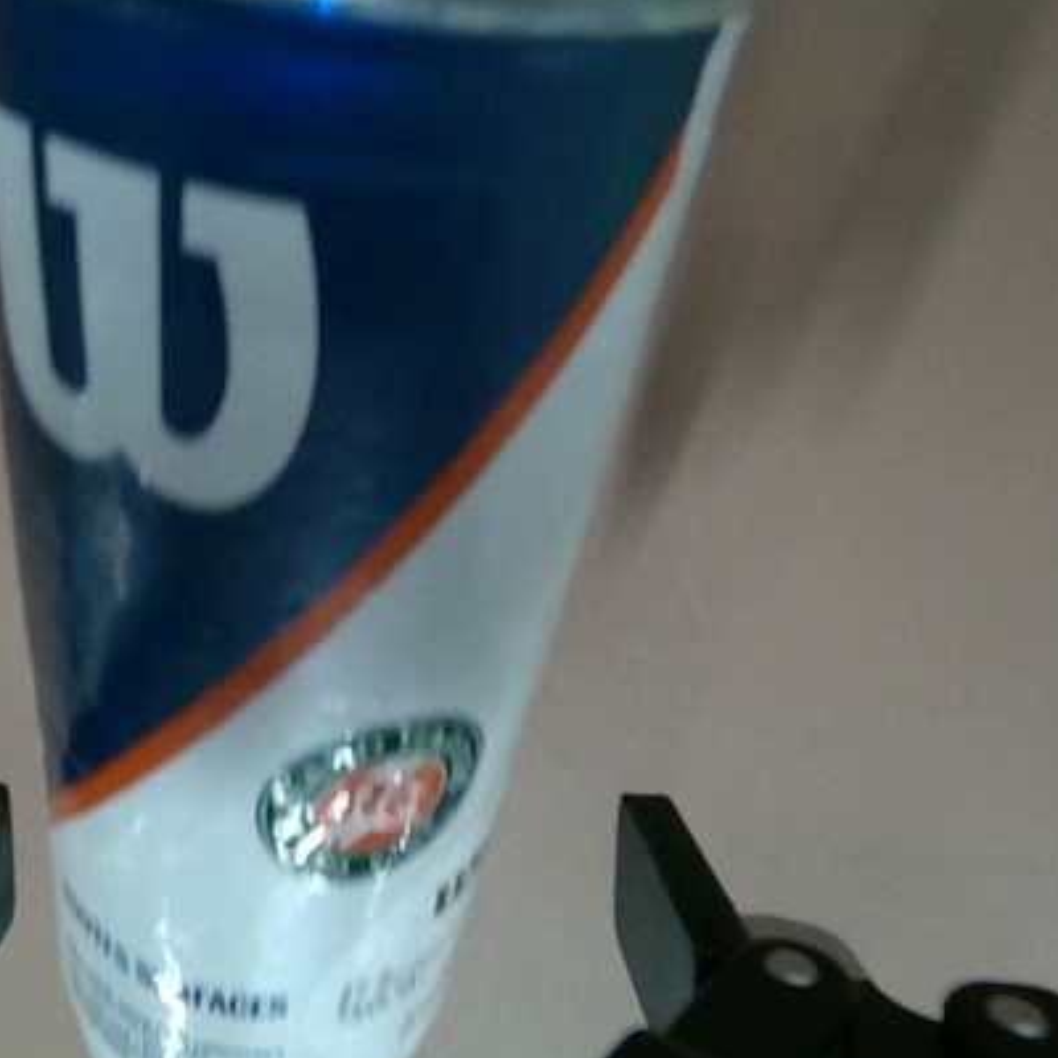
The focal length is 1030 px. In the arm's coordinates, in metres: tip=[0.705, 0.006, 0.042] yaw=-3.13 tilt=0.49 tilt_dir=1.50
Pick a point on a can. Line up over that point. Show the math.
Can: pixel (339, 109)
Spot straight below the gripper: (316, 851)
Gap right in the picture ≈ 0.010 m
Gap up in the picture ≈ 0.122 m
Picture right, in the arm's axes = (cos(yaw), sin(yaw)) = (cos(-3.13), sin(-3.13)) = (-1.000, -0.012)
Picture up, in the arm's axes = (-sin(yaw), cos(yaw)) = (0.012, -1.000)
Move = gap right × picture right + gap up × picture up = 0.010 × (-1.000, -0.012) + 0.122 × (0.012, -1.000) = (-0.009, -0.122) m
New position = tip + move = (0.705, 0.006) + (-0.009, -0.122) = (0.696, -0.116) m
Length of the move = √((-0.009)² + (-0.122)²) = 0.122 m
Lined up already (within 0.02 m)? 0.122 ≥ 0.02, so no
